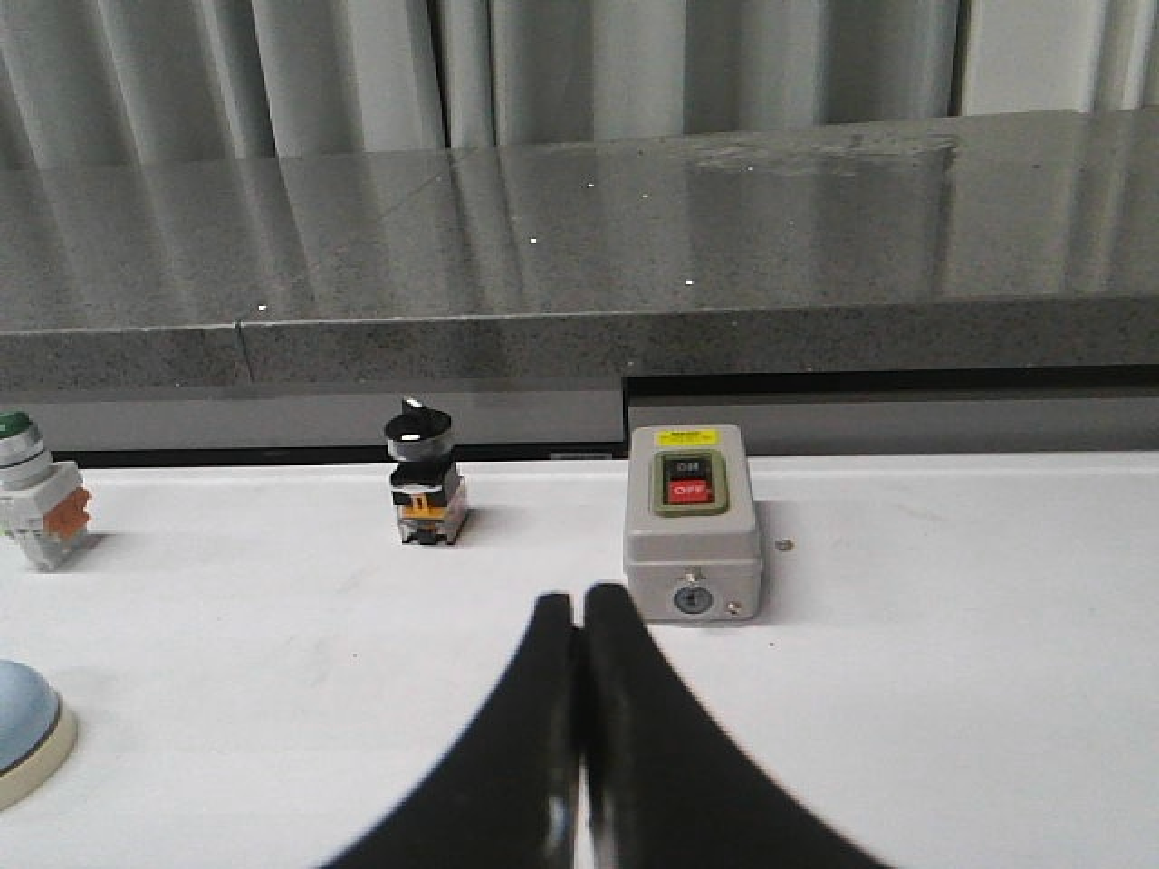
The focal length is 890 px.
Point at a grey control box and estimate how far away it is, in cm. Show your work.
Position in the image: (694, 569)
Endpoints: (625, 522), (756, 522)
Apparent size = 756 - 625 = 131 px
True size: about 5.6 cm
Distance = focal length * true size / apparent size = 890 * 5.6 / 131 = 38.0 cm
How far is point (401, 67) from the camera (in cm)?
105.8
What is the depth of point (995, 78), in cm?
102.5
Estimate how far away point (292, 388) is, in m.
0.55
